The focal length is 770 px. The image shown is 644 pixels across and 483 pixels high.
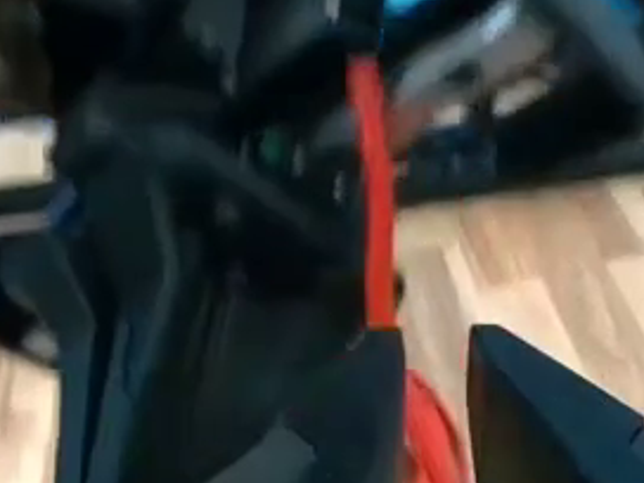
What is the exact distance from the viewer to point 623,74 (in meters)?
0.116

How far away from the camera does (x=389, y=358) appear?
3.60 inches

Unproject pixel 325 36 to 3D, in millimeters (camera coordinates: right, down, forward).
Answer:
(1, -35, 130)

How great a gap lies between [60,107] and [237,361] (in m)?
0.072

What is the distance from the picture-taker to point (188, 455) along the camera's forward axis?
128mm

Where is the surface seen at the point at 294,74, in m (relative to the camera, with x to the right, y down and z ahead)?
(-0.005, -0.030, 0.138)

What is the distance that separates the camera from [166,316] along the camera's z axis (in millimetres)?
130

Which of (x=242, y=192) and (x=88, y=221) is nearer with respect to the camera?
(x=242, y=192)

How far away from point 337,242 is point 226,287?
22 mm

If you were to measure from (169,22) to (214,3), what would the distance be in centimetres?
1.1

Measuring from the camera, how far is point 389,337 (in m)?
0.099

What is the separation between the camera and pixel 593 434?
7.0 centimetres

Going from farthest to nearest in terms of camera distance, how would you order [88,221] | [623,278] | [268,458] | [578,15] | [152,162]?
[623,278] → [88,221] → [152,162] → [578,15] → [268,458]

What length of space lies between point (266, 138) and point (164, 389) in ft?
0.162

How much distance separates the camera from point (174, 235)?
0.132m

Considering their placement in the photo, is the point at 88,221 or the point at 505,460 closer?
the point at 505,460

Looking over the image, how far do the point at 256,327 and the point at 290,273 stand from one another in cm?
1.2

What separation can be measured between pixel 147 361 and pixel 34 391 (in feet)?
1.204

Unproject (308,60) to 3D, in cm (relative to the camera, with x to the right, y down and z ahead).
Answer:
(-0.2, -3.2, 13.5)

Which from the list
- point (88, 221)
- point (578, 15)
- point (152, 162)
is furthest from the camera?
point (88, 221)

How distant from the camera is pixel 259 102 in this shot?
0.475ft

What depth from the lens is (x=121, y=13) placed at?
5.83 inches

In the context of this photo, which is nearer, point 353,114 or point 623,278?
point 353,114
